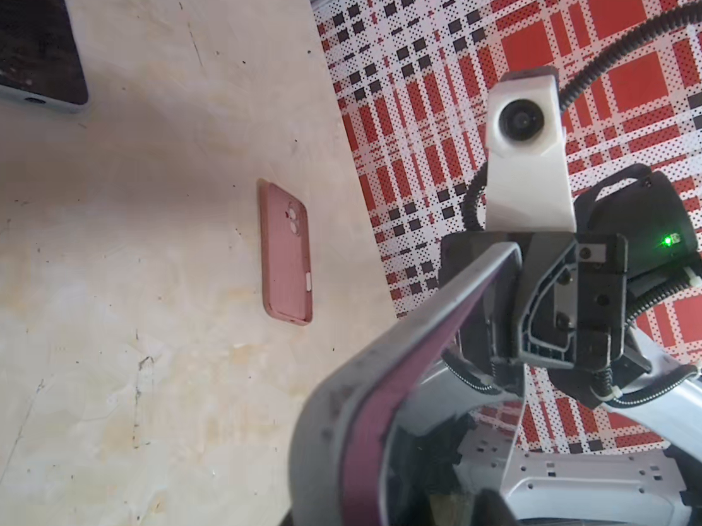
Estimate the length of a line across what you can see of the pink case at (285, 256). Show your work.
Real size ~ 15.4 cm
Opposite edges: (282, 189), (289, 321)
Size in pixels = sqrt((289 - 282)**2 + (321 - 189)**2) = 132 px
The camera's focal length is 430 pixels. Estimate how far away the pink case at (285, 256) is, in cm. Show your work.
Distance from the camera = focal length * real size / size in pixels = 430 * 15.4 / 132 = 50.2 cm
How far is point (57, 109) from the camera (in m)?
0.287
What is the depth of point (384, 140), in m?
0.811
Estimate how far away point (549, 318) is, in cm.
21.4
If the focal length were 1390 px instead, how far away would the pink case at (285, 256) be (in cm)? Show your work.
Distance from the camera = focal length * real size / size in pixels = 1390 * 15.4 / 132 = 162.2 cm
